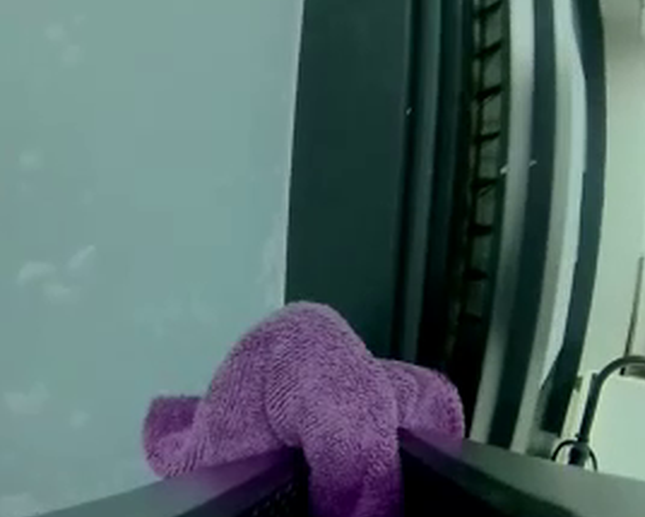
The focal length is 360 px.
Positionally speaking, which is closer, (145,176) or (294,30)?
(145,176)

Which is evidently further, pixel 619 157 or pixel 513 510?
pixel 619 157

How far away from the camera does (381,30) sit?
118 mm

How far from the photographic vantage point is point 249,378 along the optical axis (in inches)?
3.97

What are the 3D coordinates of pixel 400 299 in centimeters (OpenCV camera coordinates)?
(2.7, 1.4, 12.4)

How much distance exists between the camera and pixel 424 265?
117 mm

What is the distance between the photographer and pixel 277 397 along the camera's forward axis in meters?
0.098

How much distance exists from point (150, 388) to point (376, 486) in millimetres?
81

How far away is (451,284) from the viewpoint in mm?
117

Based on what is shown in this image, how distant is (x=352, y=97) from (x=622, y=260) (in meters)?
2.227

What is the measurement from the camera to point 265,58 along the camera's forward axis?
131 mm

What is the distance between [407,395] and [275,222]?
0.084 metres

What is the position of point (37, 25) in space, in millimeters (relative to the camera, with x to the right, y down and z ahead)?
(-77, -62, 73)

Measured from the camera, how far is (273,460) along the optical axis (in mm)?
91

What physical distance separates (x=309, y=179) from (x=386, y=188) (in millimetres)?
36

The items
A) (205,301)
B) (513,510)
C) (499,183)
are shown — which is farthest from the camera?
(205,301)

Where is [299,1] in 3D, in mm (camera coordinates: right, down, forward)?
(-10, -112, 137)

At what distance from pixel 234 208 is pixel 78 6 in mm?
84

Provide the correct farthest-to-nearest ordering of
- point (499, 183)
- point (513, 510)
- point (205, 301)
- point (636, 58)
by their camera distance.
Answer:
1. point (636, 58)
2. point (205, 301)
3. point (499, 183)
4. point (513, 510)

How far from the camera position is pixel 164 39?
100 mm

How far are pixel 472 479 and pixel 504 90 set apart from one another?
0.110 meters

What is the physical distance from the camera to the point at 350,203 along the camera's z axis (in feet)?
0.438
